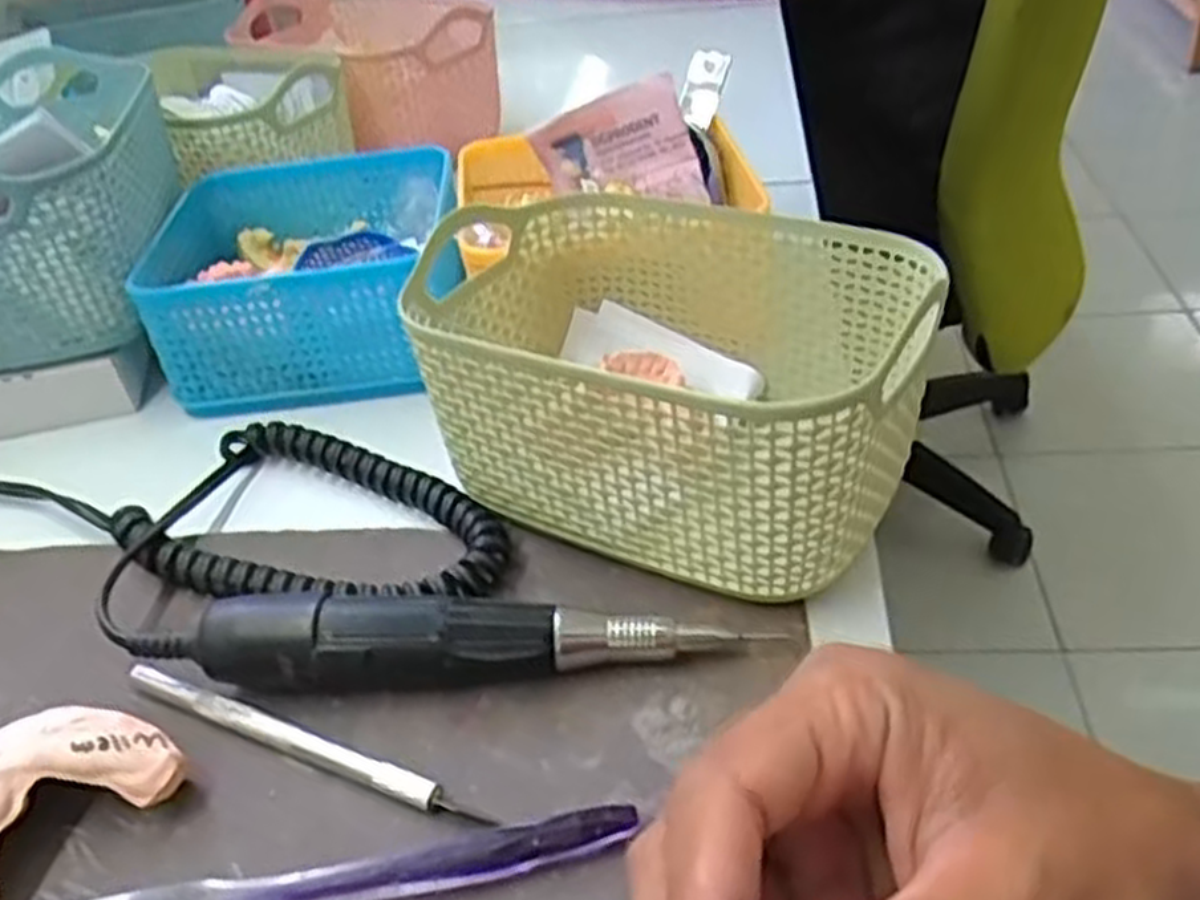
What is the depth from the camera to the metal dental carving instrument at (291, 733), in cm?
30.4
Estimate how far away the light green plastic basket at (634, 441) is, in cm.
36.8
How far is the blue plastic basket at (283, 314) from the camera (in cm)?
48.9
